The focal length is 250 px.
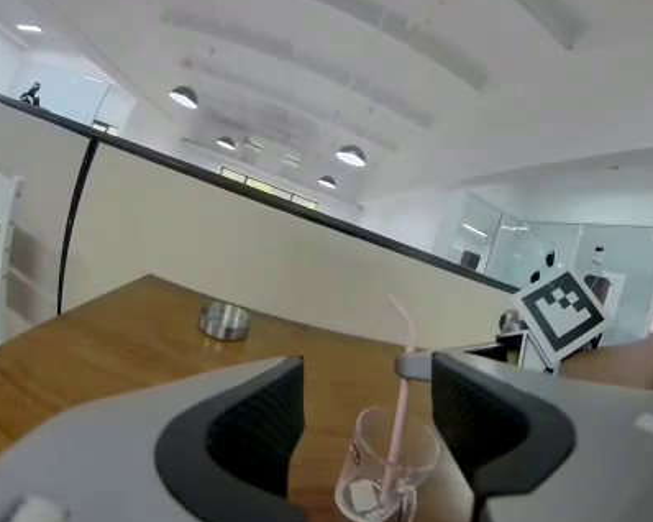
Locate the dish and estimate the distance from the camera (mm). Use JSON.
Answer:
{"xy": [222, 319], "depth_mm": 479}

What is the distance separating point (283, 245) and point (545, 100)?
2921mm

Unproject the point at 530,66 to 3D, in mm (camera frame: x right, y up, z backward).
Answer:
(2300, 2296, -1753)

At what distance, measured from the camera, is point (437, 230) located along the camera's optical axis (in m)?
3.554

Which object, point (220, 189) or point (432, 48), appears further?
point (432, 48)

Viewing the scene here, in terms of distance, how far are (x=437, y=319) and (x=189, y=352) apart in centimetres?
66.1

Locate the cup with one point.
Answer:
[388,471]

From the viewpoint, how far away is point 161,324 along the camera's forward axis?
1.380 feet

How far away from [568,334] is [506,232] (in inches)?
188.07

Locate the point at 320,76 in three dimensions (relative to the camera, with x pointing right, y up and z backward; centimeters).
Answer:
(-21.8, 312.2, -360.7)

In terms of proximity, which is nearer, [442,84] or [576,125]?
[576,125]

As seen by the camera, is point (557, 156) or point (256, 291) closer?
point (256, 291)

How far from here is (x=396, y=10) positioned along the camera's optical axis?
2.034 metres

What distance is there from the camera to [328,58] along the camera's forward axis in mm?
3235

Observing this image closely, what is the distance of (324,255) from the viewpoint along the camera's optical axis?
0.641 meters

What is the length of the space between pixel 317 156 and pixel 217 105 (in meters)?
2.603

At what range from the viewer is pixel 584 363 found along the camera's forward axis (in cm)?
12.1

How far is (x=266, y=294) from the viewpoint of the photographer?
63.9 cm

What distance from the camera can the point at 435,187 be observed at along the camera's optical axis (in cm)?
355.6
